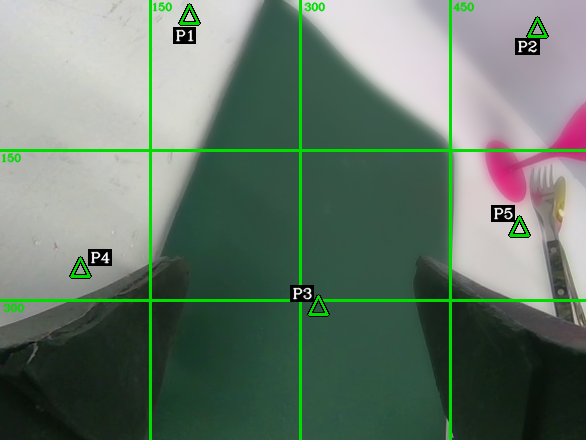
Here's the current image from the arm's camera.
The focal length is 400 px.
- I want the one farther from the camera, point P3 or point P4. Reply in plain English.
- Point P3, I'd say.
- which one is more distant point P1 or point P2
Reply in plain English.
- Point P2 is deeper.
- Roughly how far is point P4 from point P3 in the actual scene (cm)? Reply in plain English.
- About 13.2 cm, straight-line.
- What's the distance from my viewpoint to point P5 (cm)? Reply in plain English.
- Roughly 41.8 cm from the viewpoint.
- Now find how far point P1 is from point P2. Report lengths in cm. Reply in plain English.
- About 39.9 cm.
